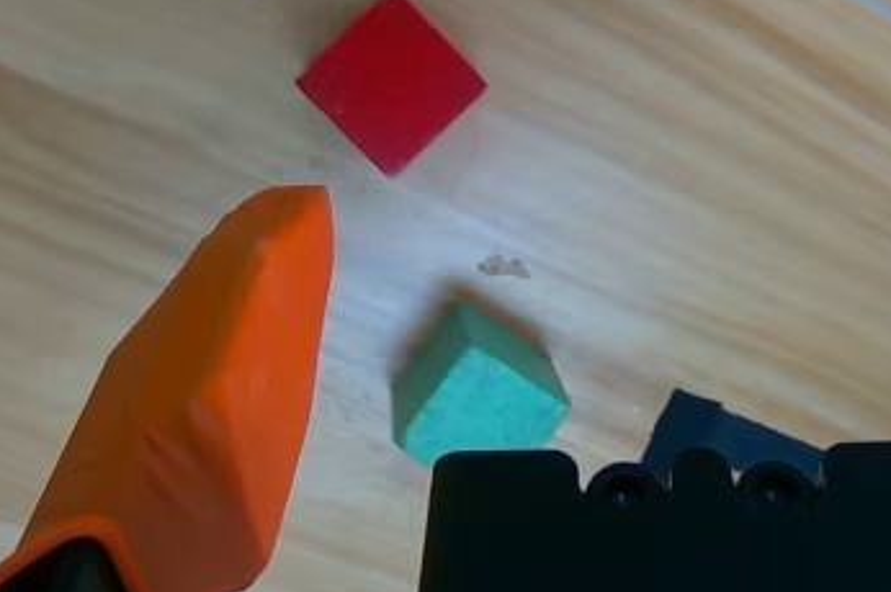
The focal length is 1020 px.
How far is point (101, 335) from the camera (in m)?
0.325
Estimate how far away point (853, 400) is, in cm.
37.9
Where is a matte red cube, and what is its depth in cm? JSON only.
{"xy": [392, 81], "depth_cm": 28.9}
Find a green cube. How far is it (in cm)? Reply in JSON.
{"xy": [477, 389], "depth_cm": 30.9}
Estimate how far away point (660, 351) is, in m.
0.362
